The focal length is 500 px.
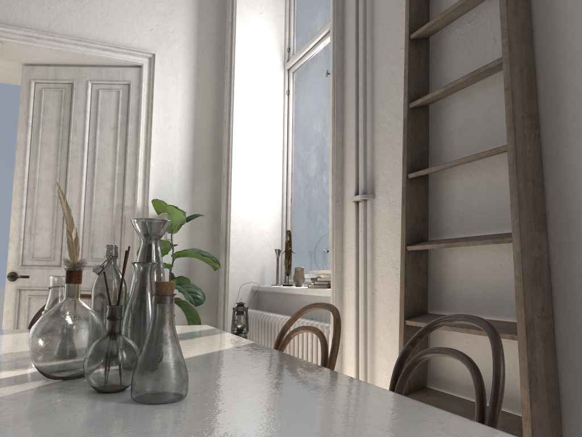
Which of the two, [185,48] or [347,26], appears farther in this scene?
[185,48]

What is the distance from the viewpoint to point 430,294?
1802mm

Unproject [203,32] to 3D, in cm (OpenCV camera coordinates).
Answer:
(-80, -174, 461)

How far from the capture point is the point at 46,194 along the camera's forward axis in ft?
14.0

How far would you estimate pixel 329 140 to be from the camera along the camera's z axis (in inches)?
146

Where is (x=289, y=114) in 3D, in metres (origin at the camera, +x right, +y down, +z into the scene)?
(-0.02, -0.95, 4.41)

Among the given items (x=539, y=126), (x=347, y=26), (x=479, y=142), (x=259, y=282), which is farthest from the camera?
(x=259, y=282)

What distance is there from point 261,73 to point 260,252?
61.3 inches

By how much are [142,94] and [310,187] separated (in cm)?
168

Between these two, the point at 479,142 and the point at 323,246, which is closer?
the point at 479,142

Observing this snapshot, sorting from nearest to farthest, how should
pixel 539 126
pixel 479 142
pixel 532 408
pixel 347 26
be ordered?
pixel 532 408, pixel 539 126, pixel 479 142, pixel 347 26

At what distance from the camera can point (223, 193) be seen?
4.27 metres

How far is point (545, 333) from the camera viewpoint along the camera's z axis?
4.29ft

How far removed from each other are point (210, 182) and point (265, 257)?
2.83ft

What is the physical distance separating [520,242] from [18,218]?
4.09m

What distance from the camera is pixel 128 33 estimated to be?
4.34 meters

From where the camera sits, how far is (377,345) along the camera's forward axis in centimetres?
209

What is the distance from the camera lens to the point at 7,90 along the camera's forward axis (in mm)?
38014

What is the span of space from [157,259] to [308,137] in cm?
278

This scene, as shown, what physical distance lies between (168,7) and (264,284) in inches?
103

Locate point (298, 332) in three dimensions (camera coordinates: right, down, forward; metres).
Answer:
(0.03, 0.39, 1.78)

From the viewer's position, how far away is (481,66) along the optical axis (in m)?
1.63

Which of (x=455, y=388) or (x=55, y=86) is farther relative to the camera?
(x=55, y=86)
